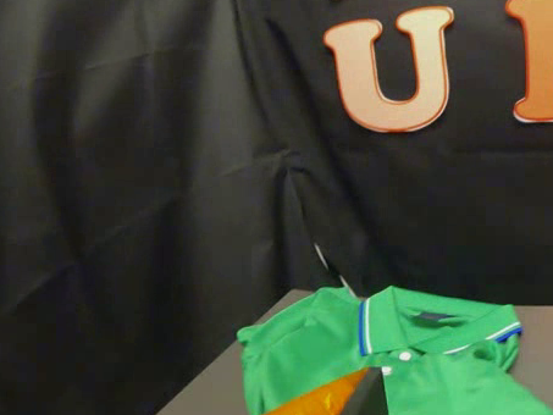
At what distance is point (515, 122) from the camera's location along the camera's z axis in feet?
2.27

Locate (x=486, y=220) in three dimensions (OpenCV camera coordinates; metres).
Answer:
(0.485, 0.036, 0.819)

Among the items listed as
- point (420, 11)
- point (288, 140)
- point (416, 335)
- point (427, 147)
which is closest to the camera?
point (416, 335)

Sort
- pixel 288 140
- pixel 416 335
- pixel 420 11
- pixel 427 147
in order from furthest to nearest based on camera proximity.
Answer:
pixel 288 140, pixel 427 147, pixel 420 11, pixel 416 335

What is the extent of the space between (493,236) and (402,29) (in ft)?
1.97

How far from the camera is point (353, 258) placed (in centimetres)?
111.3

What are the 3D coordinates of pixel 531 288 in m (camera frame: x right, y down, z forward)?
(0.616, 0.244, 0.808)

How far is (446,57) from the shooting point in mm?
723

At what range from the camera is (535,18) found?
0.58 metres

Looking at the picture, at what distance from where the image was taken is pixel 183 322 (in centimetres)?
86.7

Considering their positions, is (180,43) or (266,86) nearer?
(180,43)

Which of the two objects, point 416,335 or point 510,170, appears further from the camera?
point 510,170

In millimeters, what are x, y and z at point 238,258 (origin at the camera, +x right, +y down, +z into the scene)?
(-100, 137, 966)

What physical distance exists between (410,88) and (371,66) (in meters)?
0.11

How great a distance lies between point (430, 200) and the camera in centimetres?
88.8

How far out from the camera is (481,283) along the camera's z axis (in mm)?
901

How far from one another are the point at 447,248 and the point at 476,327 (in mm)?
607

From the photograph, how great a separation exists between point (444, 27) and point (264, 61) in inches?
17.77

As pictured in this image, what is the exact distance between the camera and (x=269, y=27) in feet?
3.01

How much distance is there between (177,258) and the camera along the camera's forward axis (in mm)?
860

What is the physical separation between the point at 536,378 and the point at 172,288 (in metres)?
0.75

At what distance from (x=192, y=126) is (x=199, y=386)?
1.993ft

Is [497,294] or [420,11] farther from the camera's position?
[497,294]
